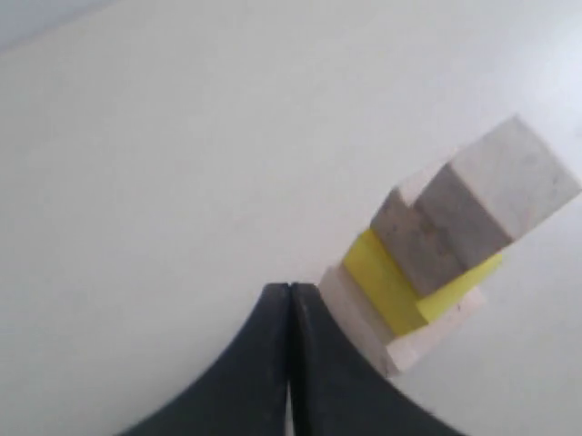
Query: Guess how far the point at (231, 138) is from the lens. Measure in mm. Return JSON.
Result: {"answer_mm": 428}
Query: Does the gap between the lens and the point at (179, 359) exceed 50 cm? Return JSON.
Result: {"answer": false}
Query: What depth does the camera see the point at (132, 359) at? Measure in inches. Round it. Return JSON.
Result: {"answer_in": 14}
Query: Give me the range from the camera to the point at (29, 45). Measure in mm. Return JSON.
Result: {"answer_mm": 447}
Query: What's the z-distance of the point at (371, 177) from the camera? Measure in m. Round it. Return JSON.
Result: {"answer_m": 0.42}
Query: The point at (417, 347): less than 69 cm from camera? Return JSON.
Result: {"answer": true}
